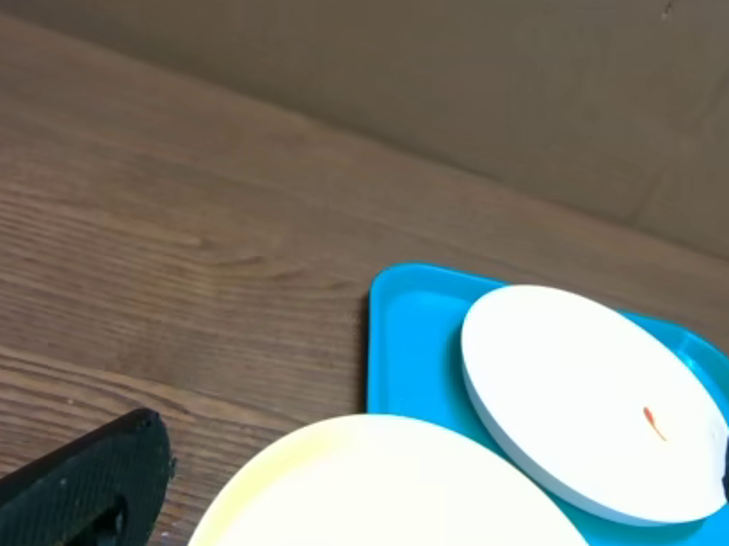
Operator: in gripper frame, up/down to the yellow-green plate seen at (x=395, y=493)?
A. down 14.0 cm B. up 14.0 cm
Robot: A
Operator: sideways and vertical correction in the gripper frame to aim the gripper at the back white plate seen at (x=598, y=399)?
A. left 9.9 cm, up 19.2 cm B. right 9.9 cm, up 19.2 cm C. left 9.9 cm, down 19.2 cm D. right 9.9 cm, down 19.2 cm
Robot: D
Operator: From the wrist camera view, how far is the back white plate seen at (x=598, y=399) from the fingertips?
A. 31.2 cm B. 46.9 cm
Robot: A
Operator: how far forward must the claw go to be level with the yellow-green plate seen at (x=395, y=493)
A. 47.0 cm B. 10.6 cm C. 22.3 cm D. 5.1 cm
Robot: B
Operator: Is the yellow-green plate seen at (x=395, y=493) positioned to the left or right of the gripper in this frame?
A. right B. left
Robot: B
